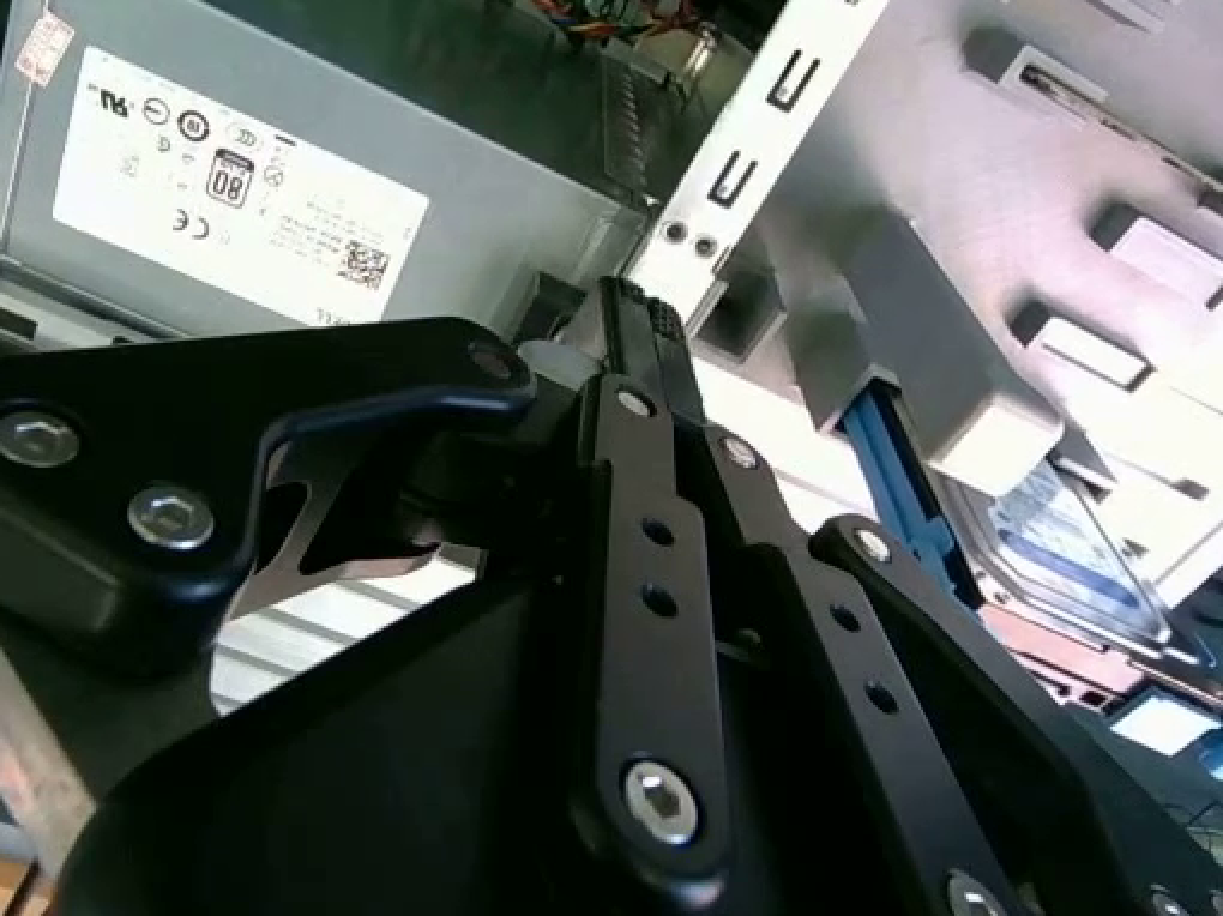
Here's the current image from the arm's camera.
**What is the maximum extent of the white sticker located at 176,176? Report lengths in mm. Use a full sentence.**
The maximum extent of the white sticker located at 176,176 is roughly 77 millimeters.

**Estimate the camera's range to the white sticker located at 176,176. Report lengths in mm. Use a full sentence.**
The image puts the white sticker located at 176,176 at a depth of 209 millimeters.

